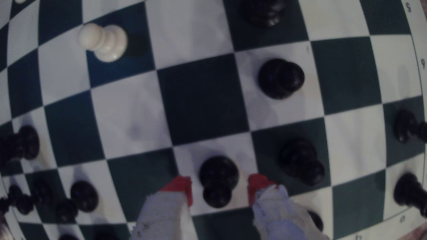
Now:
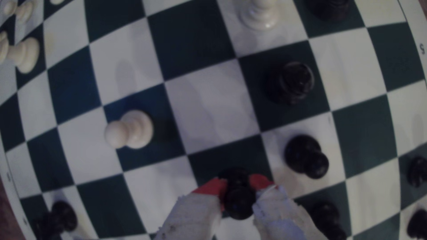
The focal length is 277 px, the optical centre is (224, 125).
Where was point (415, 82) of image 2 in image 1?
[401, 34]
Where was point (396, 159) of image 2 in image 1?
[380, 105]
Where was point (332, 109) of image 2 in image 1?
[311, 38]
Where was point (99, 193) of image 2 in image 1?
[65, 113]
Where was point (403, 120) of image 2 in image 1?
[387, 67]
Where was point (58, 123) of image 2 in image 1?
[39, 44]
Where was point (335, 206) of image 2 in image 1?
[312, 144]
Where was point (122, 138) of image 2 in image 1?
[94, 39]
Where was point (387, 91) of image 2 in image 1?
[371, 34]
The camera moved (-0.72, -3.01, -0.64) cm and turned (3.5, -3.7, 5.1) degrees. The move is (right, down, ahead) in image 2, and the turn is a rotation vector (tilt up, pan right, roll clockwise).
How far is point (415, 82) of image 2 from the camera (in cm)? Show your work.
Same point in image 1: (401, 34)
Lens distortion: too large to triangulate
Depth by eye ≈ 12.2 cm
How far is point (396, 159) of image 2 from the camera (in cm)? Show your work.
Same point in image 1: (380, 105)
Lens distortion: too large to triangulate
Depth by eye ≈ 12.6 cm
